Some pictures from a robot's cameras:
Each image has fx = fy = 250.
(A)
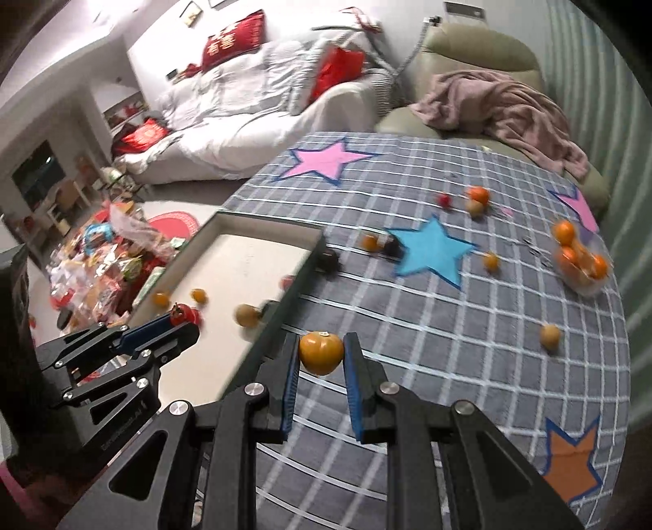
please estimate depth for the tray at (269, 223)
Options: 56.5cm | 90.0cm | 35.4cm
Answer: 35.4cm
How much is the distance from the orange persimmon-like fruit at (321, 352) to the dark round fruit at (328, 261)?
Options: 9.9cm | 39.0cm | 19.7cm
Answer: 19.7cm
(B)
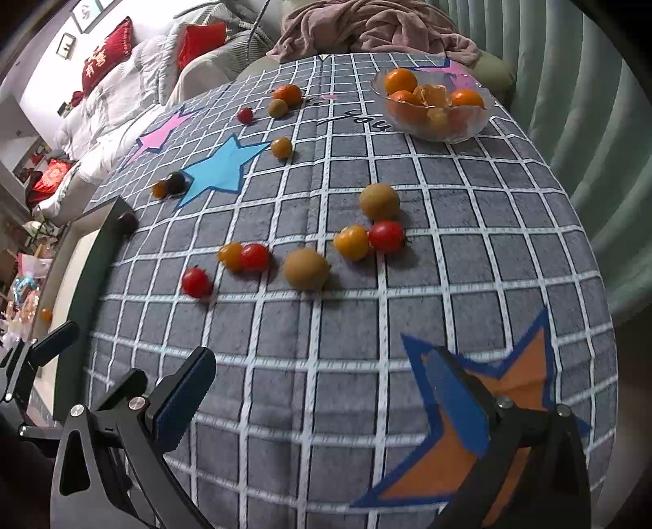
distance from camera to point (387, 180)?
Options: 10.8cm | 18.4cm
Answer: 18.4cm
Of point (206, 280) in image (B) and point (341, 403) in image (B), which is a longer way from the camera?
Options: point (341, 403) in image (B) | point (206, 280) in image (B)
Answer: point (206, 280) in image (B)
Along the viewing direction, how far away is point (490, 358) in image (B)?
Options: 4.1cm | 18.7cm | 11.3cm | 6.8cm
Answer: 11.3cm
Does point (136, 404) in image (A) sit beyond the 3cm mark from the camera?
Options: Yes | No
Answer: Yes
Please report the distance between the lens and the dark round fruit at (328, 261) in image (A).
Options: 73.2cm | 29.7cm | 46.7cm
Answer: 29.7cm
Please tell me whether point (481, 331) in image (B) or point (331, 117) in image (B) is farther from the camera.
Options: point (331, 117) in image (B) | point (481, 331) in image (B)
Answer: point (331, 117) in image (B)
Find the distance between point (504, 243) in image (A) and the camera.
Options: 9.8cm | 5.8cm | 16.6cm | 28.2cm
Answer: 28.2cm
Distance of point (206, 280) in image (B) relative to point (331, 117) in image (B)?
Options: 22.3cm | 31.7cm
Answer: 22.3cm
